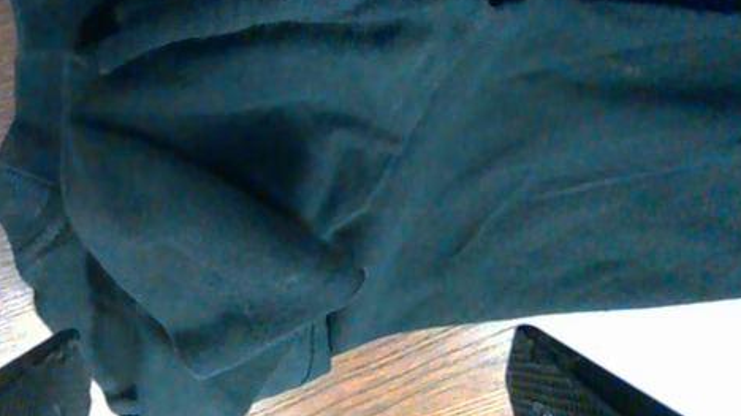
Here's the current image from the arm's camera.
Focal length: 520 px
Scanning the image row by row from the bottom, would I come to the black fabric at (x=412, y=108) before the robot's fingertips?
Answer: No.
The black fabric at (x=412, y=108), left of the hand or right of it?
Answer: Hmm, right.
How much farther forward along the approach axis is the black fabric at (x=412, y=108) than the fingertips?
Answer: 2.8 inches from the fingertips.
